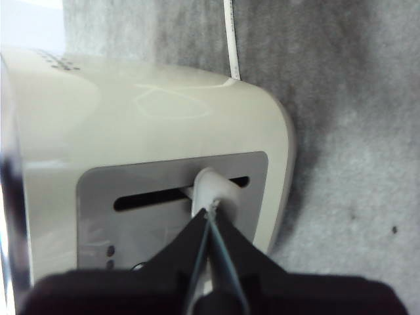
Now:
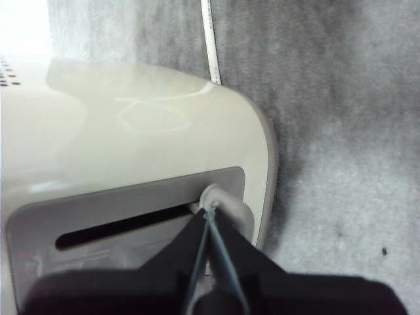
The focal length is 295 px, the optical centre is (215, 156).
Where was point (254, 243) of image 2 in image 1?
[272, 227]
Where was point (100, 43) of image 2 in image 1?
[117, 47]
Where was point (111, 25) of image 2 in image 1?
[131, 29]
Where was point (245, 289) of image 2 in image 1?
on the gripper
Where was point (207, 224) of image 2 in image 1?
on the gripper
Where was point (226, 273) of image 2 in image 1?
on the gripper
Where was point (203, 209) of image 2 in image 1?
on the gripper
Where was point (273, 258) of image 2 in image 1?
[288, 243]
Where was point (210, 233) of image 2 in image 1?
on the gripper
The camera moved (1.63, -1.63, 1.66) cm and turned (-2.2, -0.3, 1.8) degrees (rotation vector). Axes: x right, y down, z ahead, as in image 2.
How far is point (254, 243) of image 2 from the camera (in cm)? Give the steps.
In image 1: (272, 227)
Lens distortion: small
With the camera's turn undone = (272, 227) rotated by (2.2, 0.3, -1.8) degrees = (275, 213)
Disparity in y = 213 - 243 = -30 px
Pixels from centre = 213 - 156 = 57 px
Depth = (focal length * move down - pixels from centre * move ahead) / disparity = (295 * (-1.63) - 57 * 1.66) / (-30) = (-480.85 - 94.62) / (-30) = -575.47 / (-30) = 19.2 cm
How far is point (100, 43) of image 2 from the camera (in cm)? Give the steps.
In image 1: (117, 47)
Lens distortion: small
With the camera's turn undone = (117, 47) rotated by (2.2, 0.3, -1.8) degrees = (114, 37)
Disparity in x = 114 - 100 = 14 px
Pixels from centre = 114 - 215 = -101 px
Depth = (focal length * move right - pixels from centre * move ahead) / disparity = (295 * 1.63 - (-101) * 1.66) / 14 = (480.85 - (-167.66)) / 14 = 648.51 / 14 = 46.3 cm
